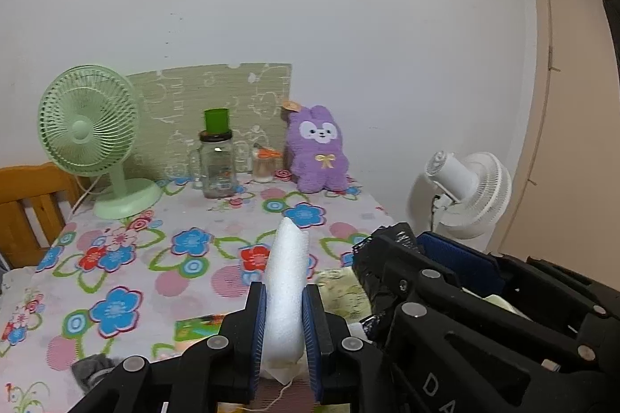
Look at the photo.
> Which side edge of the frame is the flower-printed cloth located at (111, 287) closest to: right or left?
Left
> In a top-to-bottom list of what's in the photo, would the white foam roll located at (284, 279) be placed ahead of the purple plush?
No
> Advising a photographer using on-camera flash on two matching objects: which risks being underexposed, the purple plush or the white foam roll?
The purple plush
